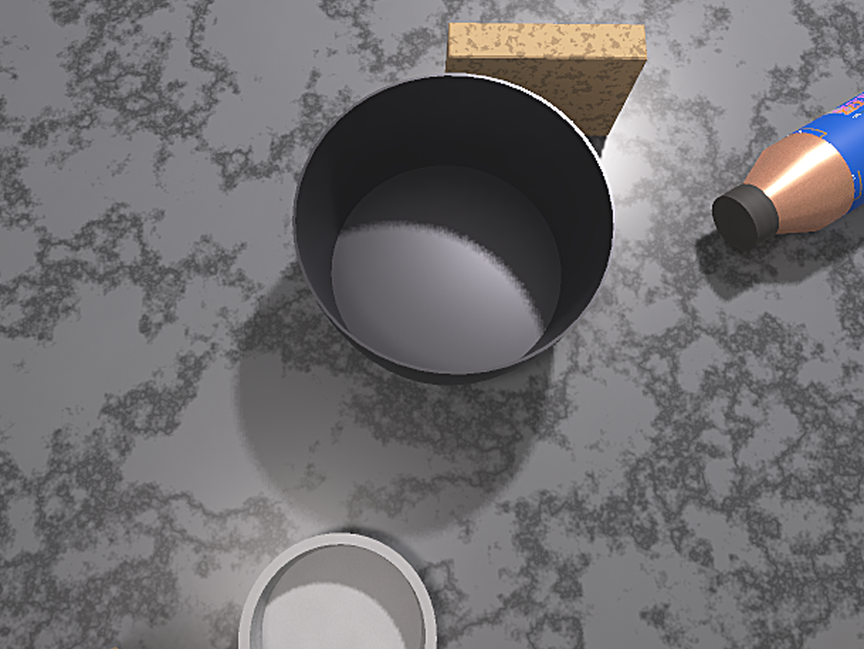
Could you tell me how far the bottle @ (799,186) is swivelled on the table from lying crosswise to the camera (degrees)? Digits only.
31
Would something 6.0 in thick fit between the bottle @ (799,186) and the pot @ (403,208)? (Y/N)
N
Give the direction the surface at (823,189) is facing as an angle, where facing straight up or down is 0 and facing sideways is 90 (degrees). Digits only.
35
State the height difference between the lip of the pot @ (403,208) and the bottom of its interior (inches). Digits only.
2.7
